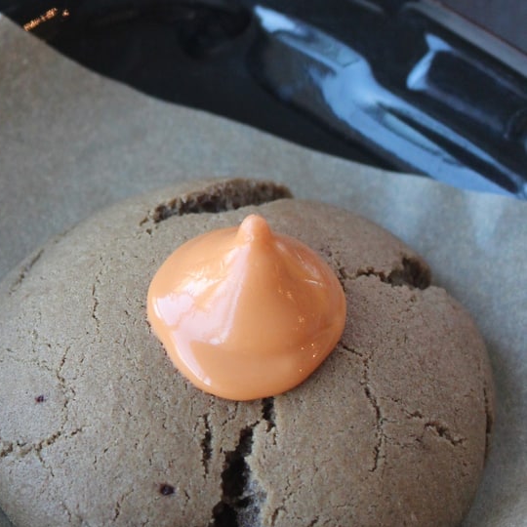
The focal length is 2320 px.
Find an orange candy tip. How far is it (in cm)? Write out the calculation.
Position in the image: (246, 311)
Endpoints: (148, 304), (344, 317)
Size in pixels = sqrt((344 - 148)^2 + (317 - 304)^2) = 196 px
Physical size ≈ 2.2 cm
Distance = focal length * physical size / size in pixels = 2320 * 2.2 / 196 = 26.0 cm
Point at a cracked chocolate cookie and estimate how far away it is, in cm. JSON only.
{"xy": [226, 461], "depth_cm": 26.0}
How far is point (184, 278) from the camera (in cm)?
26.5
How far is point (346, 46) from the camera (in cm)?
29.6
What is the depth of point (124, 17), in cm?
30.1
